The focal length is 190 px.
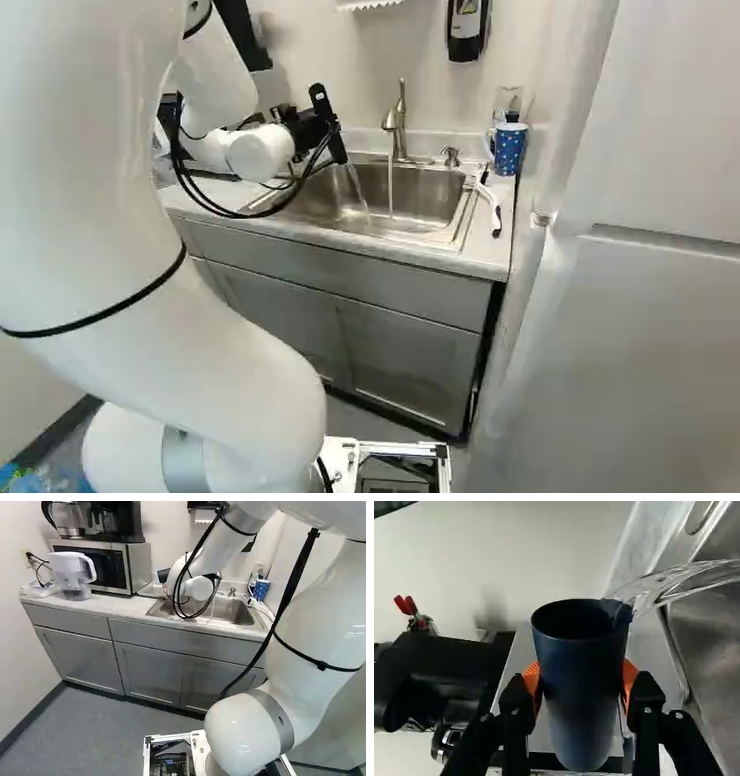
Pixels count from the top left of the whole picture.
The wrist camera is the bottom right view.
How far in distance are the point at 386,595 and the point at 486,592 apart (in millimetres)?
356

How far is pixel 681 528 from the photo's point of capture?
327mm

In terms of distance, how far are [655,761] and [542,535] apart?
488mm

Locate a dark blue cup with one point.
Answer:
(579, 672)

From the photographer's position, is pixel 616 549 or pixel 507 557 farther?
pixel 507 557

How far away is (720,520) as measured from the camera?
24.3 cm

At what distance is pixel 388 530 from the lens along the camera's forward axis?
500 millimetres

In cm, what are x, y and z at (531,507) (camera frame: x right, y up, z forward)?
(-5.5, 29.2, 40.9)

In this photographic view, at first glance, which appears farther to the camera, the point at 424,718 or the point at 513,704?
the point at 424,718

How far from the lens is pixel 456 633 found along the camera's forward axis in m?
0.785

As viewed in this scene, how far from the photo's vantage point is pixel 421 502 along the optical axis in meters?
0.439

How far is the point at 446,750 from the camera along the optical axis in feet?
2.101

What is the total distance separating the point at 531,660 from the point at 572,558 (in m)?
0.291

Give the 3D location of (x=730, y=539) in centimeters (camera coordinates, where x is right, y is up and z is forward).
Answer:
(27.8, 15.9, 25.6)

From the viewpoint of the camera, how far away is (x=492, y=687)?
48.1cm

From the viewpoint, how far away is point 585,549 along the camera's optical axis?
462 millimetres

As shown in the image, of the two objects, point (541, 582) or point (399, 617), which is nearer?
point (541, 582)

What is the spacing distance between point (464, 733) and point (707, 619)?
42.5cm
